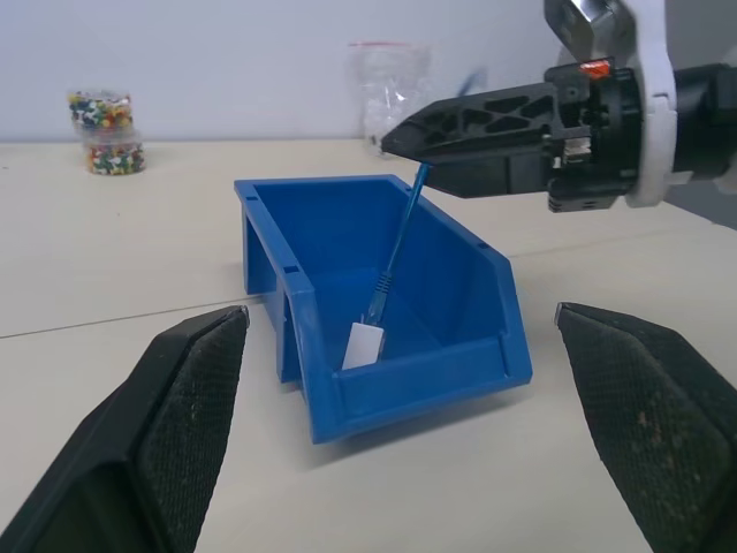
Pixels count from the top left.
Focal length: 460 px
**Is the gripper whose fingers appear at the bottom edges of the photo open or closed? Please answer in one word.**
Open

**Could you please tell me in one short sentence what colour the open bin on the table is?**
The open bin is blue.

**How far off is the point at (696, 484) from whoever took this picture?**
6.1cm

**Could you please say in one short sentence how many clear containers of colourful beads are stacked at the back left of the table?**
There are two clear containers of colourful beads.

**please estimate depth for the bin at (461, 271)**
27.0cm

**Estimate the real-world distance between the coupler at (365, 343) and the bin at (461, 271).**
7.1cm

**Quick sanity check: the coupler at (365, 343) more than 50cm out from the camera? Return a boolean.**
false

